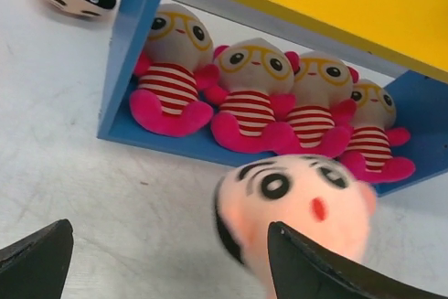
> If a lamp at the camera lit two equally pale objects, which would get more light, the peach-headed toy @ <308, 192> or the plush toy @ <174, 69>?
the peach-headed toy
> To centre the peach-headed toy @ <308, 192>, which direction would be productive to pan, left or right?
right
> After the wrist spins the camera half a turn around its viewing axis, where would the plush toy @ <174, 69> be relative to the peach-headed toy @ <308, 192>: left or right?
right
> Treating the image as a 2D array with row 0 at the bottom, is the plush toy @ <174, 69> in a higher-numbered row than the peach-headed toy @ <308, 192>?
yes
